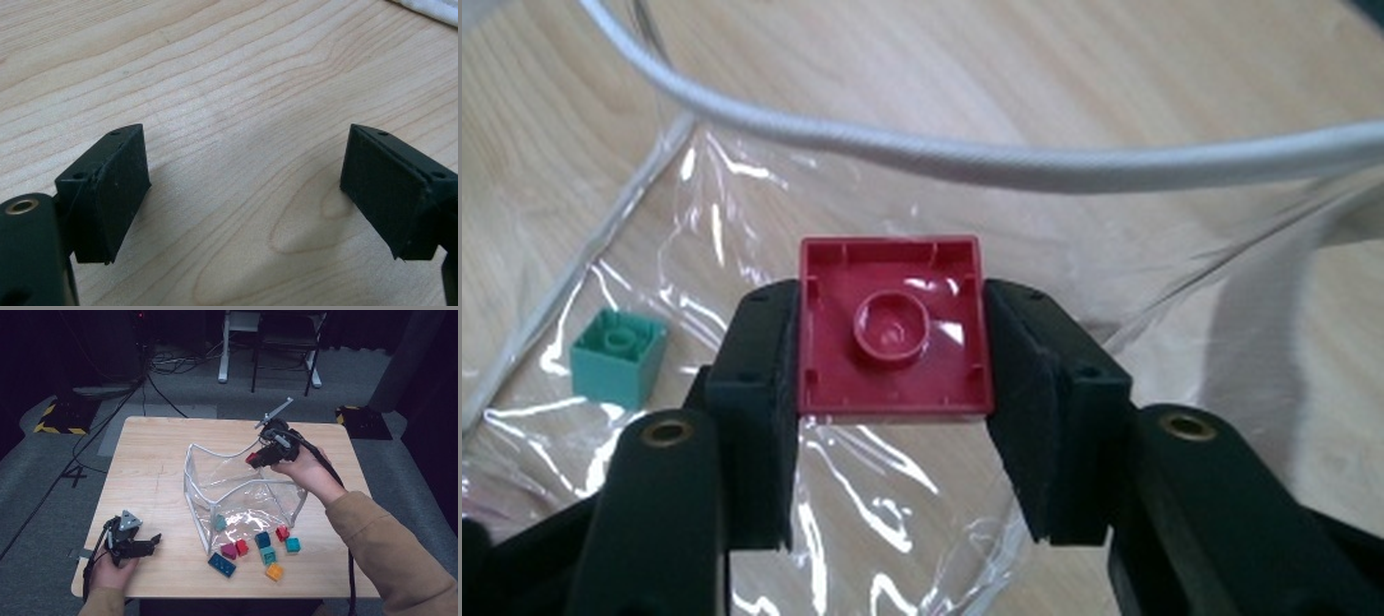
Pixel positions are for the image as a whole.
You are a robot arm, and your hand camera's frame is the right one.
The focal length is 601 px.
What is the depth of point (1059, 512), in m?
0.076
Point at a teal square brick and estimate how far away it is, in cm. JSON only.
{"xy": [617, 354], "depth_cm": 26.4}
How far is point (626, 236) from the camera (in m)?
0.301
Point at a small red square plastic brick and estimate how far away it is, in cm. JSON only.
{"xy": [894, 327], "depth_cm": 10.4}
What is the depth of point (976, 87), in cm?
31.5
